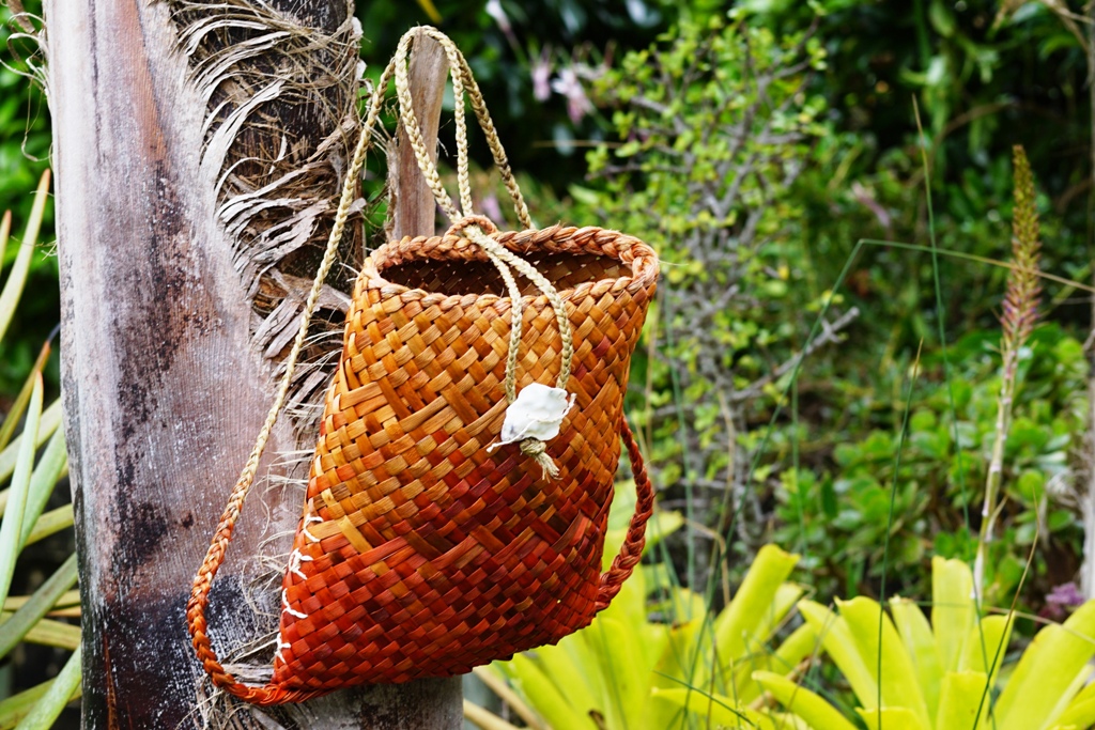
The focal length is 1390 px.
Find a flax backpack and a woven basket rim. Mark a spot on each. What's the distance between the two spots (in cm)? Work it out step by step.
Flax backpack: at (455, 444), depth ≈ 97.2 cm
Woven basket rim: at (517, 245), depth ≈ 110.0 cm
Gap in the image plane ≈ 15.5 cm
Depth gap = 110.0 − 97.2 = 12.8 cm
Straight-line distance = √(gap in the image plane² + depth gap²) = √(15.5² + 12.8²) = 20.1 cm
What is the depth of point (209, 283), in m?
1.104
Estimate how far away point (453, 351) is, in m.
0.963
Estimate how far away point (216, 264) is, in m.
1.105
